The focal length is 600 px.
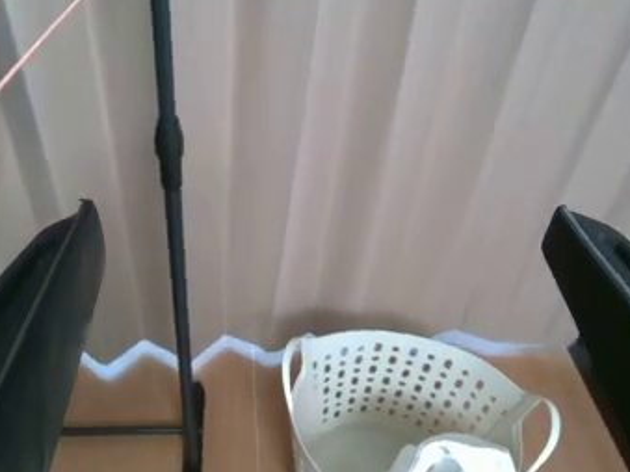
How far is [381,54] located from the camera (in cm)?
97.3

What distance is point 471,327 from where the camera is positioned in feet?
4.997

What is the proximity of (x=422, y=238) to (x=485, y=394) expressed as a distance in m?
0.338

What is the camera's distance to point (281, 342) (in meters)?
1.456

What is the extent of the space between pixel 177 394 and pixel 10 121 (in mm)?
713

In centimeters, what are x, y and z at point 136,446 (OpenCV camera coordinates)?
(-38.7, 45.8, 127.2)

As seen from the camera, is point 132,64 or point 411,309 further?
point 411,309

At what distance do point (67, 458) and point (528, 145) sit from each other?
3.666ft

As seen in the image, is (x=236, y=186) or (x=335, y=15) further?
(x=236, y=186)

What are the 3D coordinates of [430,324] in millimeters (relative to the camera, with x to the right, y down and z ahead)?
(281, 218, 1493)

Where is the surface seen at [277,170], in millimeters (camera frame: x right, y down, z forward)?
(-70, -121, 1117)

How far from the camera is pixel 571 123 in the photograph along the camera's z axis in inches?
43.64

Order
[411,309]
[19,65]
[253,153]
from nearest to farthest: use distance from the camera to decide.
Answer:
[19,65] < [253,153] < [411,309]

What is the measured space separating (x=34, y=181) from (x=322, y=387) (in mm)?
672

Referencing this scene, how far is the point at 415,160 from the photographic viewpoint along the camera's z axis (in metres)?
1.130

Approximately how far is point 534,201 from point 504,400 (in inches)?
15.83

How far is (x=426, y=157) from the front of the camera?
1.126 meters

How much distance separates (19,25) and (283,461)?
3.202ft

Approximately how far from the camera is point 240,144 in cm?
111.1

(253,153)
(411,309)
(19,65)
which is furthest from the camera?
(411,309)

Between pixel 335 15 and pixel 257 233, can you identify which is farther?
pixel 257 233

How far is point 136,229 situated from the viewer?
1.198 m

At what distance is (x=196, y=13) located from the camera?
91.5 centimetres
